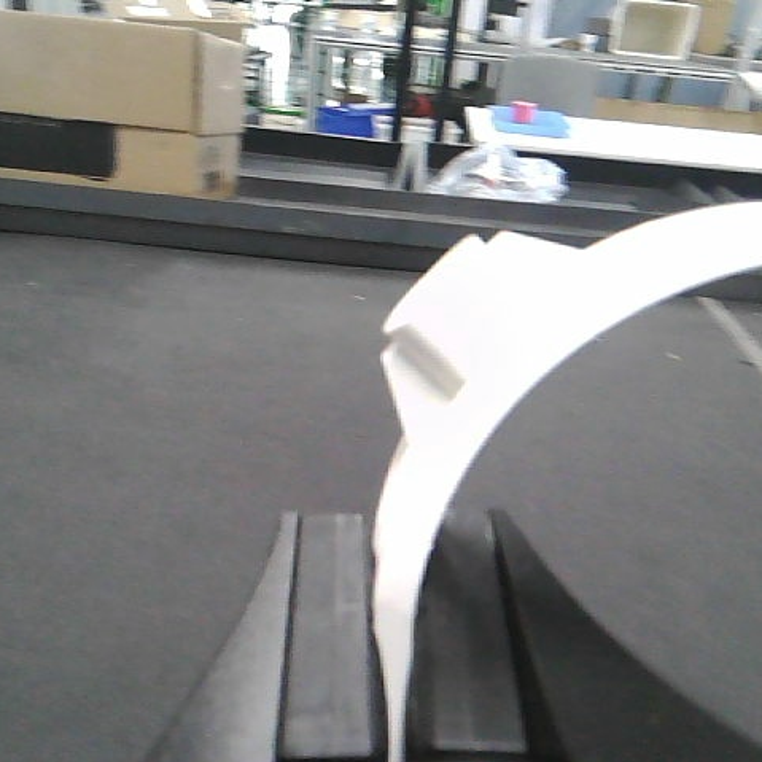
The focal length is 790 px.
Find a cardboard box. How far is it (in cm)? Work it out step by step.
Pixel: (97, 155)
Opposite edges: (56, 182), (62, 121)
Span in the image = √((62 - 56)² + (182 - 121)²) = 61 px
True span ≈ 8.2 cm
Depth = focal length · true span / span in the image = 790 · 8.2 / 61 = 106.2 cm
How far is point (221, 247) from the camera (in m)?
1.105
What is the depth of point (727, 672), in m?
0.520
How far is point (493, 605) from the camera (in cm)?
9.1
